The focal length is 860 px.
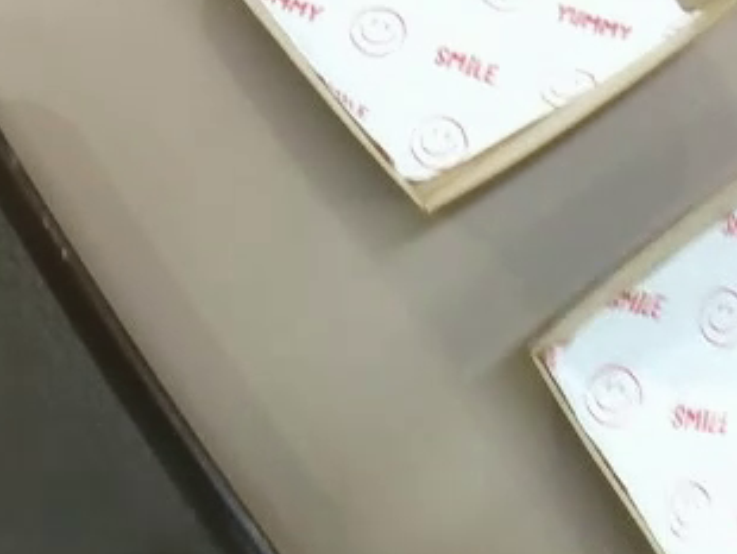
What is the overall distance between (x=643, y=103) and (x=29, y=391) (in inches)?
8.58

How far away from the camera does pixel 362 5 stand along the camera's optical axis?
0.908 ft

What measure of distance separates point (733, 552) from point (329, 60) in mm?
203

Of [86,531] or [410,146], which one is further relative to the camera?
[410,146]

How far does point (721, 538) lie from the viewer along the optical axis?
247mm

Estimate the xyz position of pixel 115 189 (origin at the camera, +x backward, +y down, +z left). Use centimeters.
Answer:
(-26.8, -2.9, 8.1)

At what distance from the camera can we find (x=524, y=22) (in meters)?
0.275

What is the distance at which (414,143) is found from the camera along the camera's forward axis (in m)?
0.269

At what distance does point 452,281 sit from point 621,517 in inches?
3.53

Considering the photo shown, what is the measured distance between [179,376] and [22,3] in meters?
0.146

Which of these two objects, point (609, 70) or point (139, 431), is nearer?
point (139, 431)

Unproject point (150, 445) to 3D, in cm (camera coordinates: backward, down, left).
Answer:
(-24.9, 5.0, 6.5)

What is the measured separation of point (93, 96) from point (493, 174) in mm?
133

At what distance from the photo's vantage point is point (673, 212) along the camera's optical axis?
267 millimetres

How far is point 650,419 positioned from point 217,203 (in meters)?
0.149

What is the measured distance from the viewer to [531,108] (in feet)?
0.889

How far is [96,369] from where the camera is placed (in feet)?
0.829

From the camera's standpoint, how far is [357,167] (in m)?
0.269

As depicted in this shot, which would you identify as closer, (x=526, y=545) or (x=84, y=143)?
(x=526, y=545)

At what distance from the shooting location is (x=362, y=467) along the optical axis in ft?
0.830

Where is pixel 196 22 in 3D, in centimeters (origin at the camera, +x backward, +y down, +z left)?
(-27.8, -8.6, 5.7)
